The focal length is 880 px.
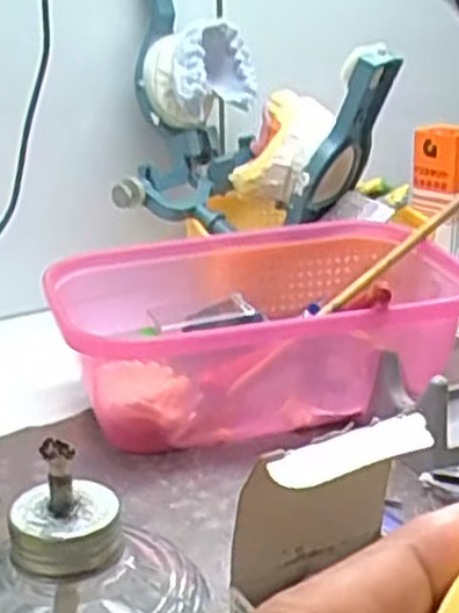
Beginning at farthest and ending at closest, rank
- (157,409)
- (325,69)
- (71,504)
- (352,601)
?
(325,69) > (157,409) > (71,504) > (352,601)

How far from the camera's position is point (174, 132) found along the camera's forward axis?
1.873ft

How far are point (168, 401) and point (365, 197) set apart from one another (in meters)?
0.203

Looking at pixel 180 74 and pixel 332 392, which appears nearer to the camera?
pixel 332 392

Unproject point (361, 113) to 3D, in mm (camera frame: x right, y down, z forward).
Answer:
(72, -105, 497)

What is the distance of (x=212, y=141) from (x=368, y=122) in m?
0.116

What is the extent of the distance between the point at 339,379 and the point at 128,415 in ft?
0.368

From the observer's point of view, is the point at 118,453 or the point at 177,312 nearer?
the point at 118,453

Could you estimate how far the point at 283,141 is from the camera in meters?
0.507

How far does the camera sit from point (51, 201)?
1.999 feet

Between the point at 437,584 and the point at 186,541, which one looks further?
the point at 186,541

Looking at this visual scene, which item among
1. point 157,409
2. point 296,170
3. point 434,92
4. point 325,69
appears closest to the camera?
point 157,409

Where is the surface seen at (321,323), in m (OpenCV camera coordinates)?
(0.039, 0.007, 0.373)

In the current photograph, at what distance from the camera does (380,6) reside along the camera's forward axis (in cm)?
75.2

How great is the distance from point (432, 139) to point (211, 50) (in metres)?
0.176

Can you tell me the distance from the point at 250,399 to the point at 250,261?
0.092 m

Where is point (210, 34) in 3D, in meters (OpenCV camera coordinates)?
(-0.011, -0.161, 0.548)

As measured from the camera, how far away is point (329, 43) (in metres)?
0.855

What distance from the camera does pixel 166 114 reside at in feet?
1.849

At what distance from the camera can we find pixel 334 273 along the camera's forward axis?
0.495 m

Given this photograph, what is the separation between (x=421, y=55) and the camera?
78.4cm

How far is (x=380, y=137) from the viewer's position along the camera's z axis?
91.4cm

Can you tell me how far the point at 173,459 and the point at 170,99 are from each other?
0.833ft
